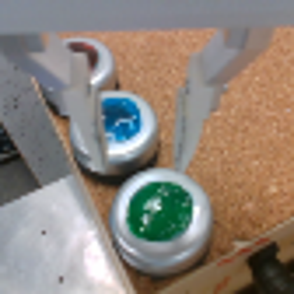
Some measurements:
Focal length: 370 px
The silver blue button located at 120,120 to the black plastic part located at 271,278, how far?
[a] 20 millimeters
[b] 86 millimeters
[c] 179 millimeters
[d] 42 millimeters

c

